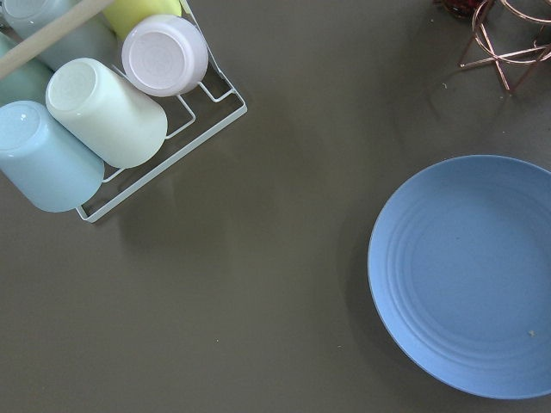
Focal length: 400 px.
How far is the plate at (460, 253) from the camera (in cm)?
37.9
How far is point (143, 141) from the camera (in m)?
0.37
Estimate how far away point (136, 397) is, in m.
0.42
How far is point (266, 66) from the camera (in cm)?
48.8
